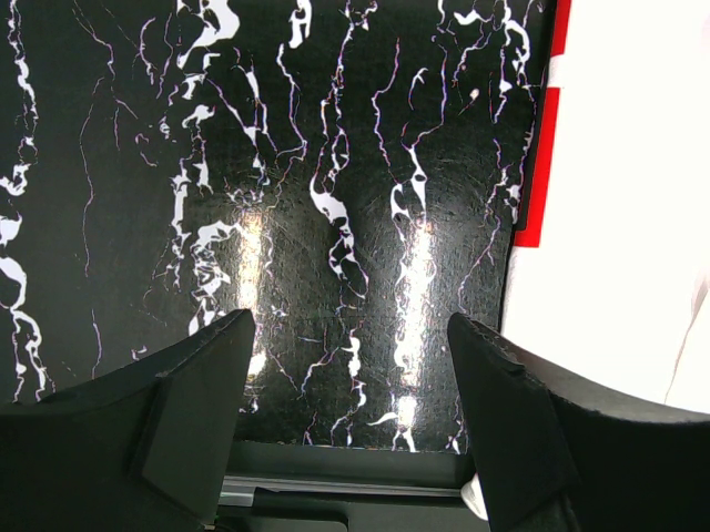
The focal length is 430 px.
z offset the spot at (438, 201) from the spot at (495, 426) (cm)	19.1
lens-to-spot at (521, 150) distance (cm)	29.3
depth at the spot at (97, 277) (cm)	29.4
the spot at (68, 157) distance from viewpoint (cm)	28.2
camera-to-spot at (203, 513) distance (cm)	10.3
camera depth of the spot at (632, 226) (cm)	29.5
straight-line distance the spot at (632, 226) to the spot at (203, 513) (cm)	31.0
